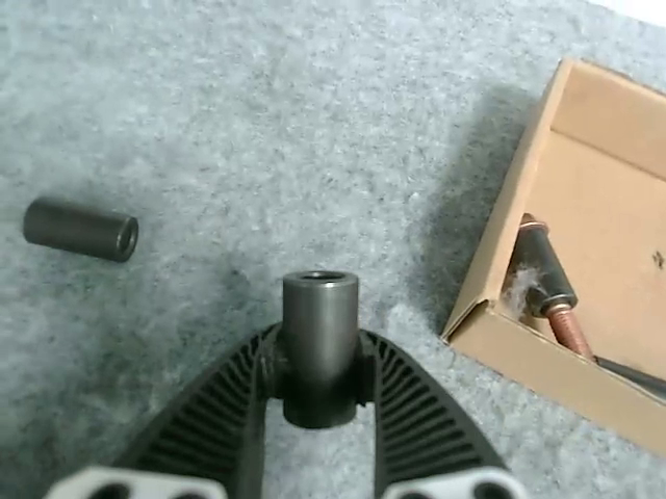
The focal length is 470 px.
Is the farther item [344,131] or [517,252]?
[344,131]

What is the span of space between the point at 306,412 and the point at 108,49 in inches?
8.30

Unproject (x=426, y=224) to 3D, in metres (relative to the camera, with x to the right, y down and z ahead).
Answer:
(0.036, -0.012, 0.209)

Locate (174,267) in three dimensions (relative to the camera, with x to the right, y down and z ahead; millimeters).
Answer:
(-64, 7, 175)

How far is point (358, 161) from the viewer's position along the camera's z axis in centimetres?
22.1

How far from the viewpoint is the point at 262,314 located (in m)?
0.17

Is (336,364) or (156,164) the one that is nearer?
(336,364)

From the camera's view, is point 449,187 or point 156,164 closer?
point 156,164

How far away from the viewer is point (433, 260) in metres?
0.20

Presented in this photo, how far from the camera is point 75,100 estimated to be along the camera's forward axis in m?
0.21

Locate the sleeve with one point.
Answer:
[319, 332]

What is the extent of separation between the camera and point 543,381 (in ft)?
0.54

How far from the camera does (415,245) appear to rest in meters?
0.20

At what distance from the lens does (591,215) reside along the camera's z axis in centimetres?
22.7

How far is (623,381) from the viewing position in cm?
14.2

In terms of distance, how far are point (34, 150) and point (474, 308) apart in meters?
0.18

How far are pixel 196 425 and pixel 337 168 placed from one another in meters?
0.15

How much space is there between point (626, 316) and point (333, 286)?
15.5 cm
